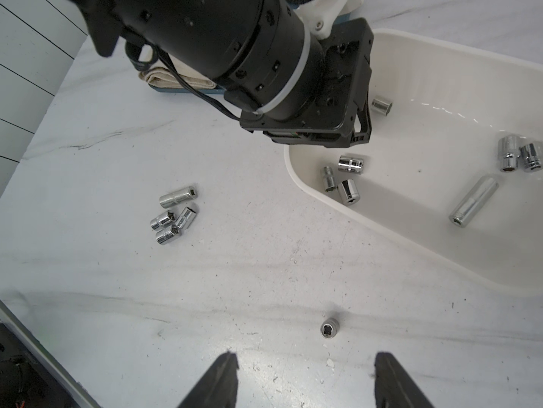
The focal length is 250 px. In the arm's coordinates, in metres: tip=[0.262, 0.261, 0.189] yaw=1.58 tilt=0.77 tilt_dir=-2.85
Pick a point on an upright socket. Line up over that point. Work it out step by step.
Upright socket: pixel (331, 328)
Where the gripper would land: (352, 323)
Offset right in the picture ≈ -0.018 m
Offset up in the picture ≈ -0.004 m
Picture right, in the arm's axes = (cos(yaw), sin(yaw)) = (cos(1.58), sin(1.58)) = (-0.009, 1.000)
Picture up, in the arm's axes = (-sin(yaw), cos(yaw)) = (-1.000, -0.009)
Move = offset right · picture right + offset up · picture up = -0.018 · (-0.009, 1.000) + (-0.004) · (-1.000, -0.009) = (0.004, -0.018) m
New position = tip + move = (0.262, 0.261) + (0.004, -0.018) = (0.266, 0.243) m
Distance to move = √(0.004² + (-0.018)²) = 0.018 m
Lined up already (within 0.02 m)? 0.018 < 0.02, so yes
